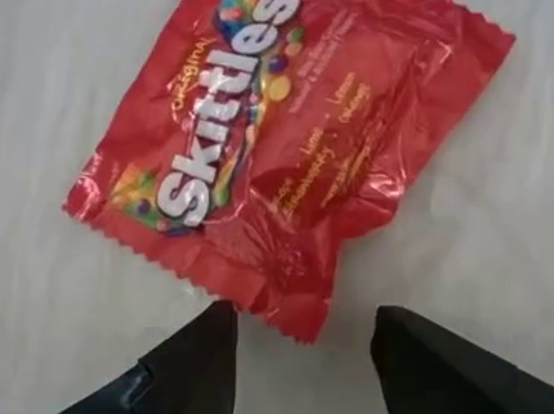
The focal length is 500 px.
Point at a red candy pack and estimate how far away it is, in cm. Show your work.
Position in the image: (315, 74)
Endpoints: (154, 48), (404, 188)
Span in the image = √((404 − 154)² + (188 − 48)²) = 287 px
Real span ≈ 6.4 cm
Distance from the camera = focal length × real span / span in the image = 500 × 6.4 / 287 = 11.1 cm
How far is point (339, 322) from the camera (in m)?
0.106
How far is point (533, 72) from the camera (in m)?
0.105
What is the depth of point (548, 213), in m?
0.102
